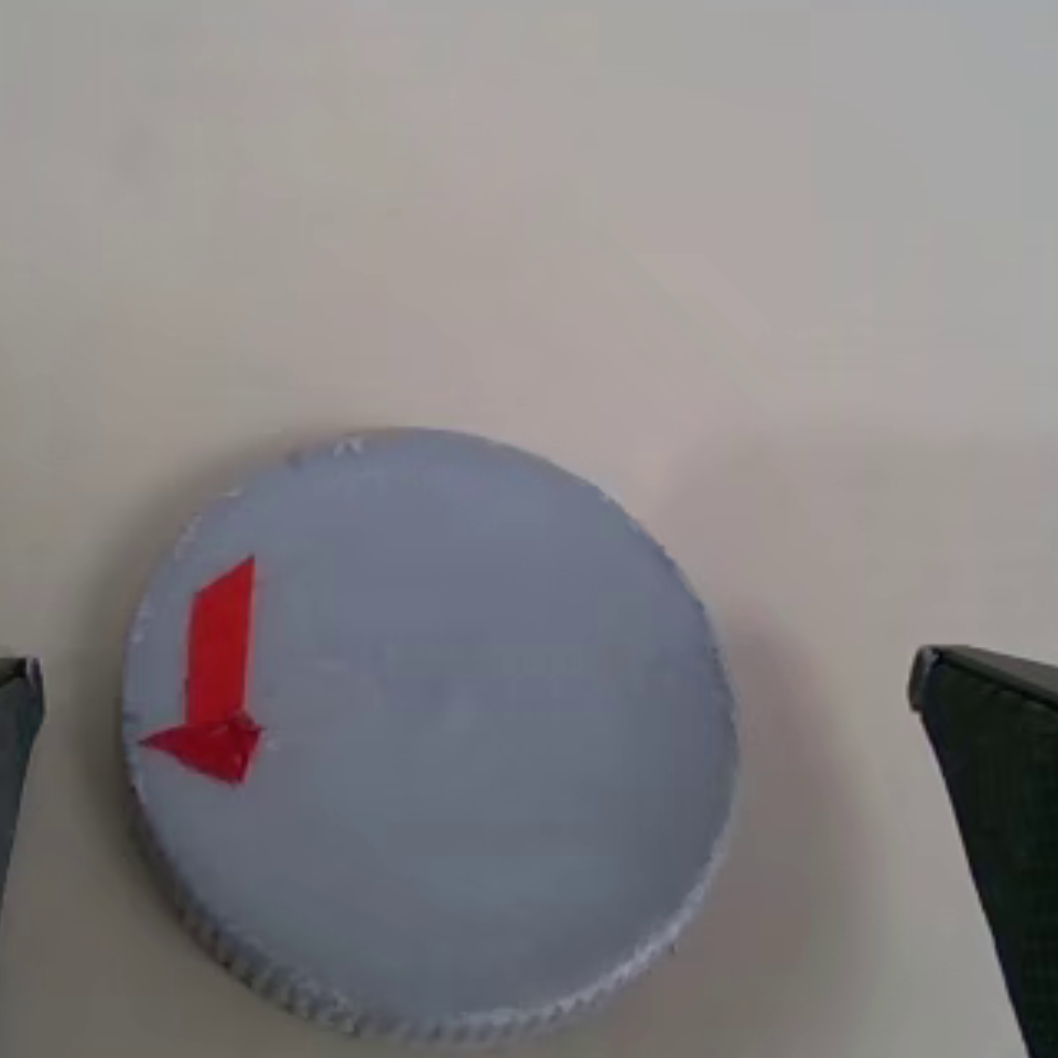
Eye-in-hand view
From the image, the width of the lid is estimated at forty-five millimetres.
